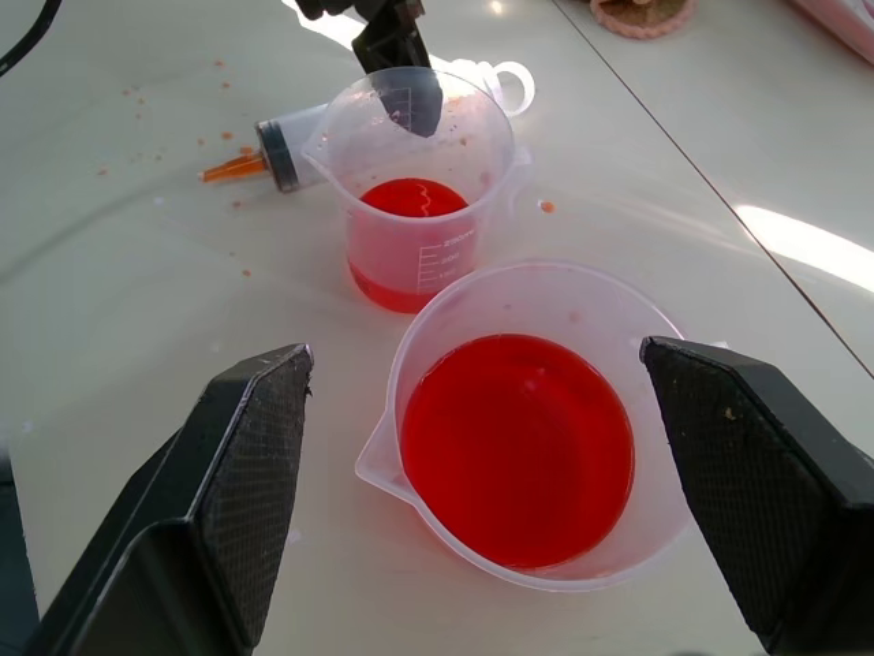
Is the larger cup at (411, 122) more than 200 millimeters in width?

No.

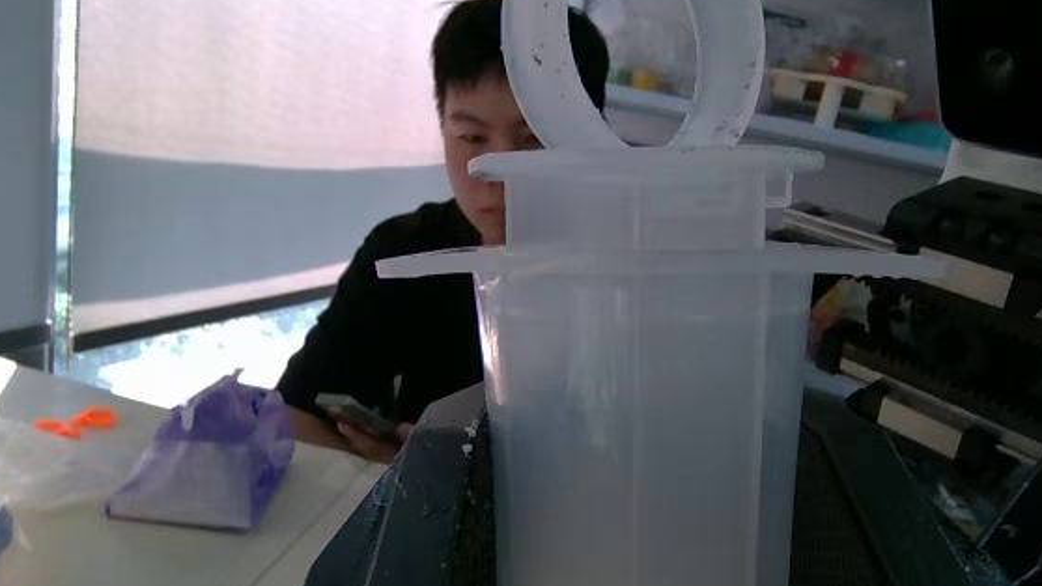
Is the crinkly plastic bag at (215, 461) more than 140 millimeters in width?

No.

